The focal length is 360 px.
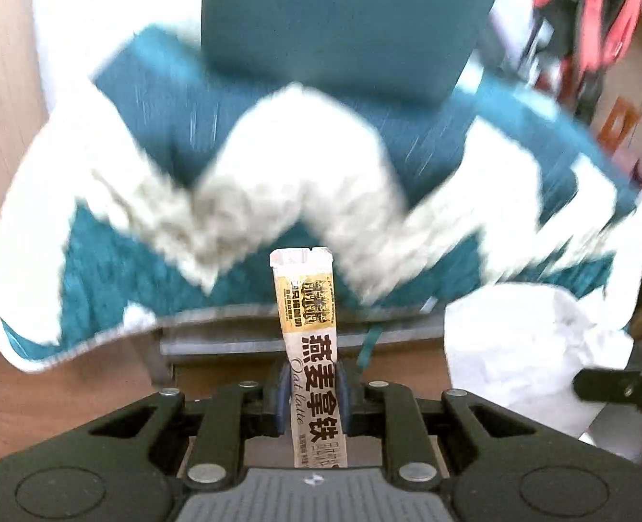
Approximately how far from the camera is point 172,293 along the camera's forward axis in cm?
26.7

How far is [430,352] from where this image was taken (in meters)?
0.557

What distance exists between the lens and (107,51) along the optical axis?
488 mm

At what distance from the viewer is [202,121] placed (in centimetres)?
17.6

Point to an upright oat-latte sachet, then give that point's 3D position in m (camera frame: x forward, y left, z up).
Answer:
(312, 326), at (0.144, 0.003, -0.026)

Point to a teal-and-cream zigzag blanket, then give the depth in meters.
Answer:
(269, 192), 0.201 meters

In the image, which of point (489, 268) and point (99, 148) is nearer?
point (99, 148)

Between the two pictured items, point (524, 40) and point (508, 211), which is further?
point (524, 40)

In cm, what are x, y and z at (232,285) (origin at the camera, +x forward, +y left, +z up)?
(28.0, 7.0, -1.9)

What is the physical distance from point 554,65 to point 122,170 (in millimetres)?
548

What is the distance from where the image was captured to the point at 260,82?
210 millimetres

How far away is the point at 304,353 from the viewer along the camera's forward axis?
14.2 centimetres

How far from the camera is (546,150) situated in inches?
10.69

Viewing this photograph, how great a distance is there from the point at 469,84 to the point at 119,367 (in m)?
0.574

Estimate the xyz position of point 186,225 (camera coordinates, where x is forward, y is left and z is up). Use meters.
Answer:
(0.217, 0.085, 0.023)

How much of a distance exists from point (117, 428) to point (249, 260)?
188mm

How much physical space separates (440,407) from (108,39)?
71.5 cm

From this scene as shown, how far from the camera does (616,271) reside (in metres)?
0.361

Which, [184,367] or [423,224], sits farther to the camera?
[184,367]
